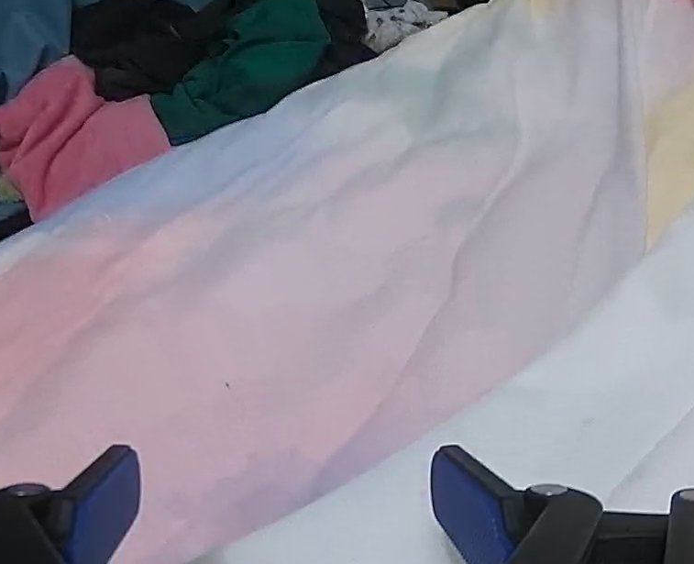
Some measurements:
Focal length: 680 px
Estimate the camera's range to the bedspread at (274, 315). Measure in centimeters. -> Around 33.4 cm.
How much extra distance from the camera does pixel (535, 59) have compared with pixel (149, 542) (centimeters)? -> Around 25.9 cm.
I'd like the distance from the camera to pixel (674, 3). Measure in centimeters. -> Around 49.6 cm.
